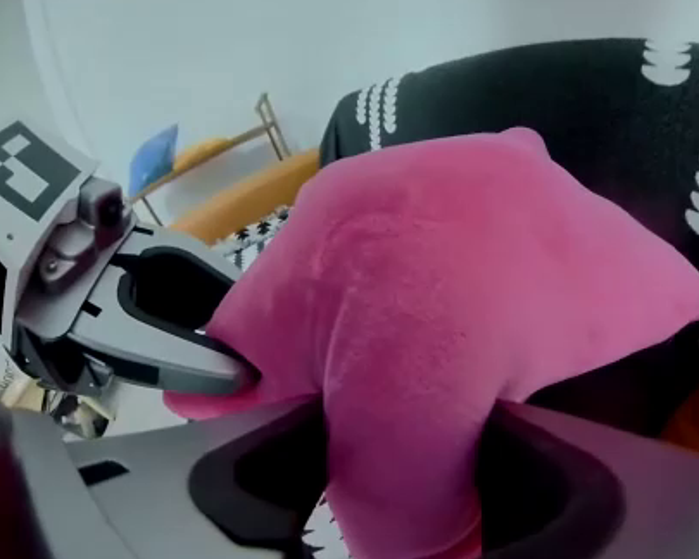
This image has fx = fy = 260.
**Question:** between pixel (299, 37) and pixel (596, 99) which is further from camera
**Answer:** pixel (299, 37)

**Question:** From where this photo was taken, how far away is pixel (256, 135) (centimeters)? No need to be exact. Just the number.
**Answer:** 117

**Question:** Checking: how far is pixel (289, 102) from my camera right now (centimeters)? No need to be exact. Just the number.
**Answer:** 121

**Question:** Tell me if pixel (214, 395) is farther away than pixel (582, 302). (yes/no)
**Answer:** yes

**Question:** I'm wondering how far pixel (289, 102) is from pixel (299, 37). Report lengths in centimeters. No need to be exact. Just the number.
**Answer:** 43

